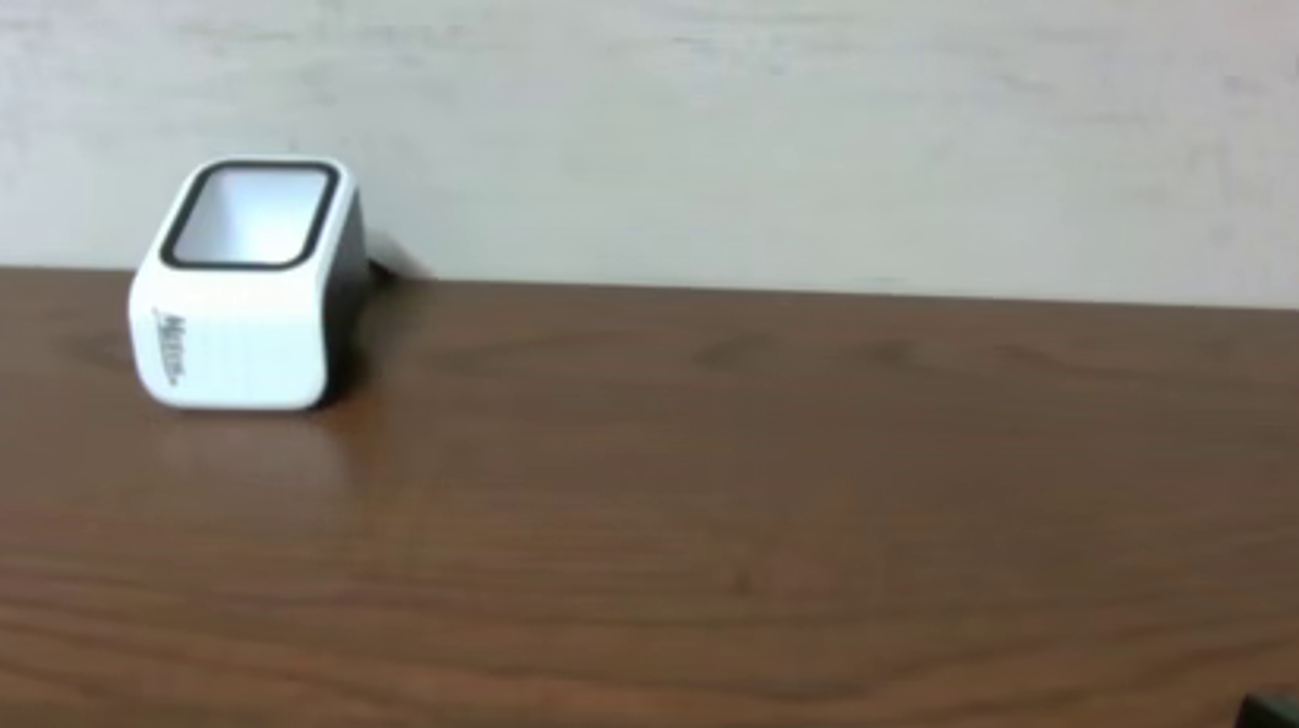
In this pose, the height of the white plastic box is 0.090 m.
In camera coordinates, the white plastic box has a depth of 0.449 m.
